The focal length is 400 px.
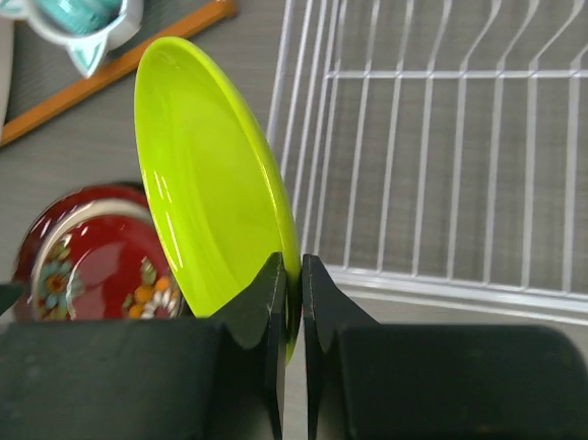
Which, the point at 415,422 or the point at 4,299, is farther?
the point at 4,299

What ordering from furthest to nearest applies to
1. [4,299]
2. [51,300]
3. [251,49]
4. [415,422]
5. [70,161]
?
[70,161] > [251,49] > [51,300] > [4,299] > [415,422]

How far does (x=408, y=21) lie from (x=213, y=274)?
339 mm

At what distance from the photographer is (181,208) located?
22.2cm

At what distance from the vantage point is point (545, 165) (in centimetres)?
34.6

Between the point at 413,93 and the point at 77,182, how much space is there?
406 millimetres

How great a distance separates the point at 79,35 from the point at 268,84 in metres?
0.225

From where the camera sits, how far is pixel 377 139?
15.53 inches

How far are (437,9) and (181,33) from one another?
284 millimetres

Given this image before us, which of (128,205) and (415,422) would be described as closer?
(415,422)

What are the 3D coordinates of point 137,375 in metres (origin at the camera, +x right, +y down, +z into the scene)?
(-0.012, 0.012, 0.031)

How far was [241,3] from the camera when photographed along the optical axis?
46.7 cm

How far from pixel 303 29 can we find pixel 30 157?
0.384 meters

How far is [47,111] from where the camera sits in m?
0.494

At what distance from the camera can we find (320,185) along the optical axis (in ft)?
1.323

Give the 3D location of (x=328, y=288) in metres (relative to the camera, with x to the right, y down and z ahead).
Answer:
(0.009, 0.018, 0.103)

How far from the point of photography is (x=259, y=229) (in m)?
0.177

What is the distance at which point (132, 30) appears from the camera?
454 mm

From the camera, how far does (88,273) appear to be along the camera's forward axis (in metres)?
0.416

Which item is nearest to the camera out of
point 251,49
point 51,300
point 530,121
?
point 530,121

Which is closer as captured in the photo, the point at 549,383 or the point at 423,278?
the point at 549,383

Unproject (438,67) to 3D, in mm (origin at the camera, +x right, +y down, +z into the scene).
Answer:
(144, -152, 389)

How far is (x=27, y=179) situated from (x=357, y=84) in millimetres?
431
